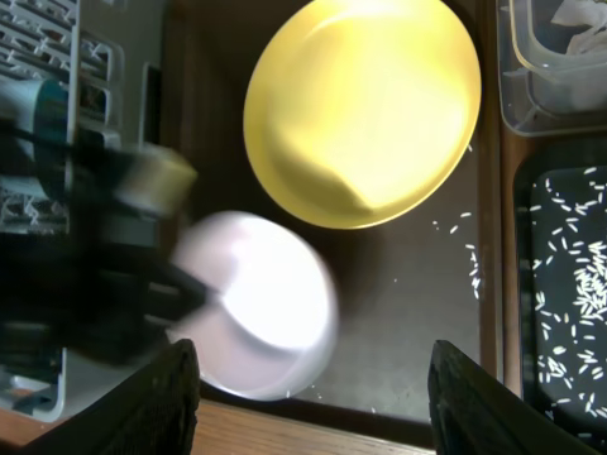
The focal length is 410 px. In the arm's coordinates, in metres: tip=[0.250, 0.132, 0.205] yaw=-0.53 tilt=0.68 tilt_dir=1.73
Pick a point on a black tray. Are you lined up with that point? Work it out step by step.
Black tray: at (555, 163)
Going straight down, the gripper lands at: (450, 297)
Offset right in the picture ≈ 0.067 m
Offset up in the picture ≈ 0.088 m
Picture right, in the arm's axes = (cos(yaw), sin(yaw)) = (cos(-0.53), sin(-0.53)) = (0.863, -0.506)
Picture up, in the arm's axes = (-sin(yaw), cos(yaw)) = (0.506, 0.863)
Move = offset right × picture right + offset up × picture up = 0.067 × (0.863, -0.506) + 0.088 × (0.506, 0.863) = (0.102, 0.042) m
New position = tip + move = (0.250, 0.132) + (0.102, 0.042) = (0.352, 0.174) m
Distance to move = √(0.102² + 0.042²) = 0.110 m
Lined up (within 0.02 m)? 0.110 ≥ 0.02, so no
